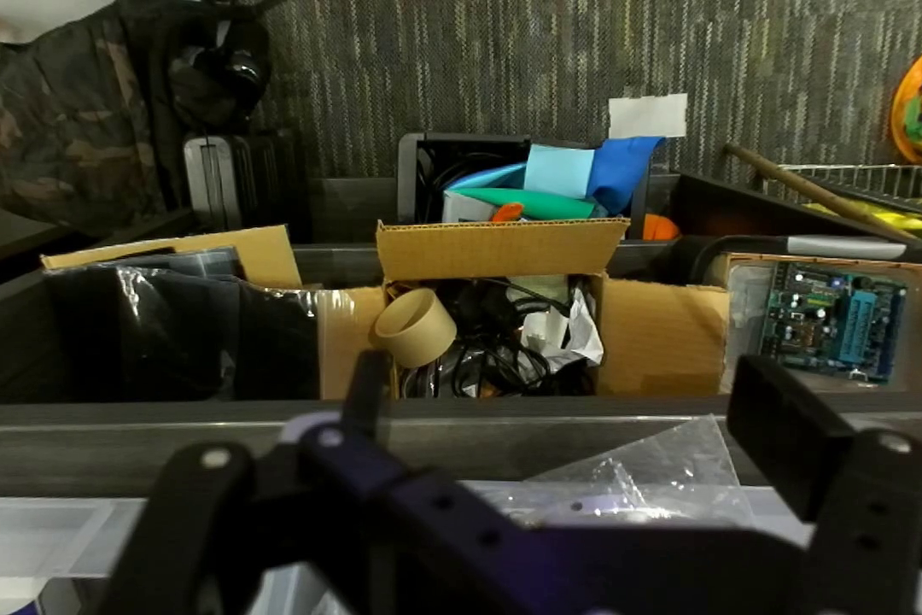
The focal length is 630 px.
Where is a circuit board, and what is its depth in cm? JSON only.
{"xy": [833, 319], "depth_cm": 58.6}
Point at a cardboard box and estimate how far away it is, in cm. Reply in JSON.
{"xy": [662, 321], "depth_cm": 57.7}
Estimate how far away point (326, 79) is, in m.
1.134
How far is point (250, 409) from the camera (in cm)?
34.6
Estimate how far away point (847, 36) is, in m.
1.099
